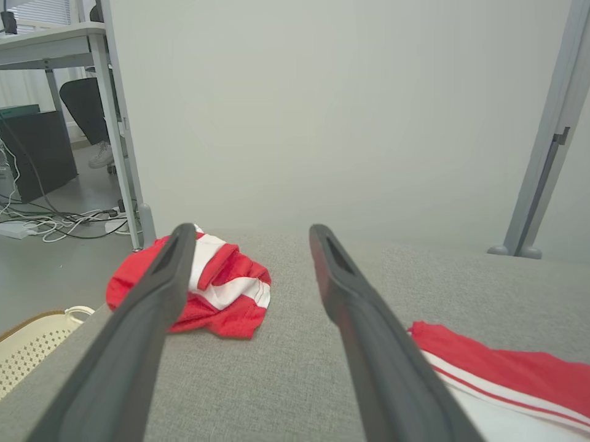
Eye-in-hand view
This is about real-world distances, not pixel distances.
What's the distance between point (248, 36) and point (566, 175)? approx 0.724 meters
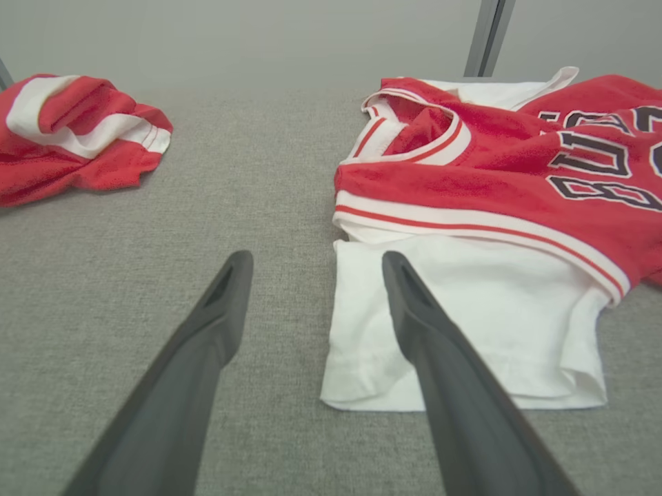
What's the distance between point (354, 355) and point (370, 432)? approx 0.030 meters
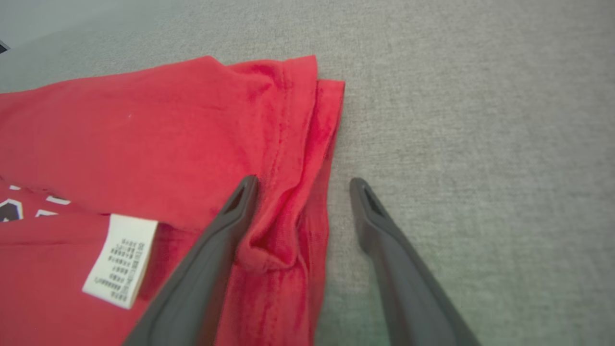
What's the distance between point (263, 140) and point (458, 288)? approx 0.097 meters
